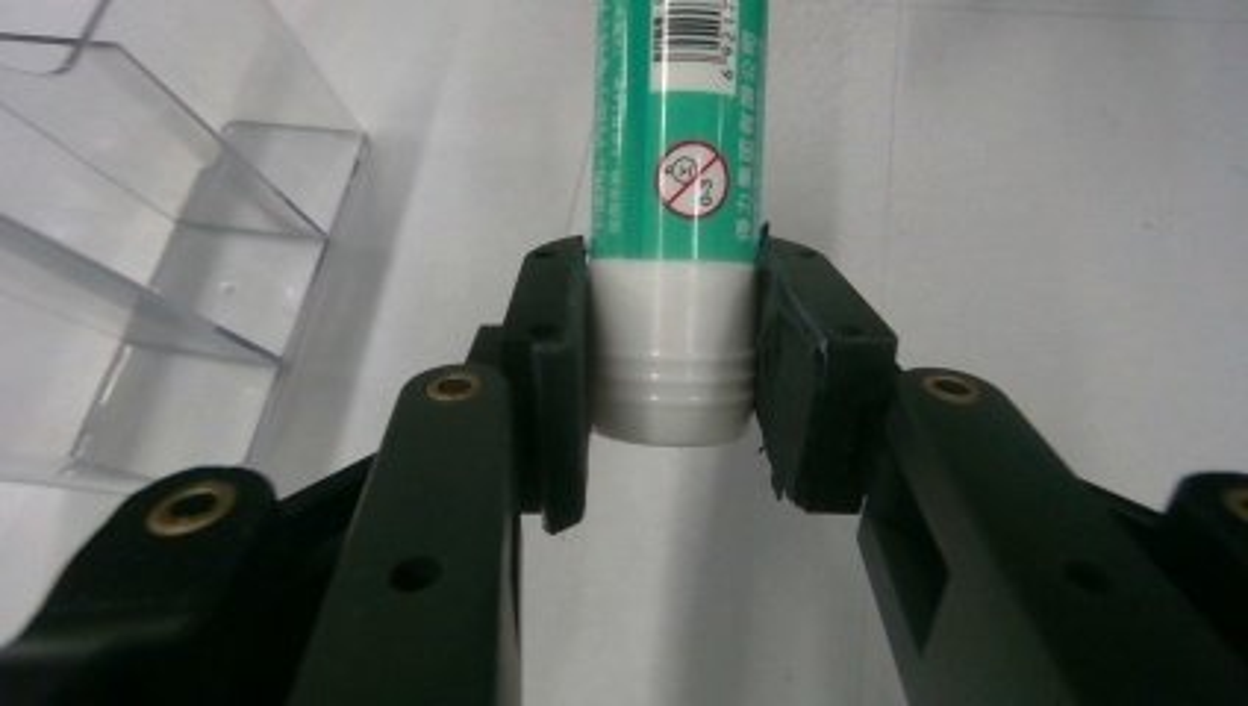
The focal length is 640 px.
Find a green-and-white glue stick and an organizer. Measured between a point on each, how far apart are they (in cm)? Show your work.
Green-and-white glue stick: at (681, 48), depth ≈ 7.7 cm
Organizer: at (183, 142), depth ≈ 16.4 cm
Gap in the image plane ≈ 12.2 cm
Depth gap = 16.4 - 7.7 = 8.7 cm
Total distance = √(gap in the image plane² + depth gap²) = √(12.2² + 8.7²) = 15.0 cm
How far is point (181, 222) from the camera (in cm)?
21.2
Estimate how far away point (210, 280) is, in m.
0.203
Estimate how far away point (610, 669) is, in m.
0.152
